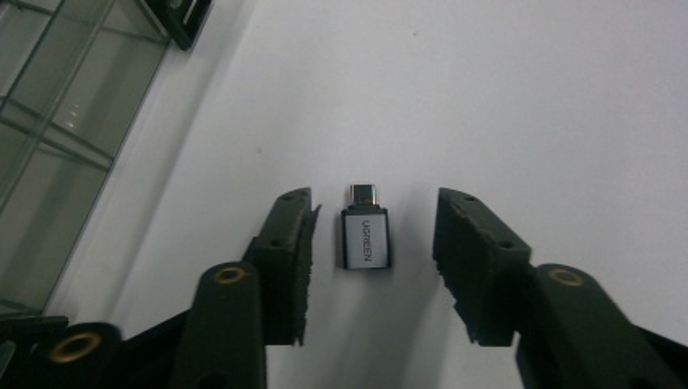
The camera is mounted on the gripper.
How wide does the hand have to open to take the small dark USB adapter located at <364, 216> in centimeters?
1.4 cm.
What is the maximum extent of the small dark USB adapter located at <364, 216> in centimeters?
2.6 cm.
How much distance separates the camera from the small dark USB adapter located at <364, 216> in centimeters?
10.9 cm.
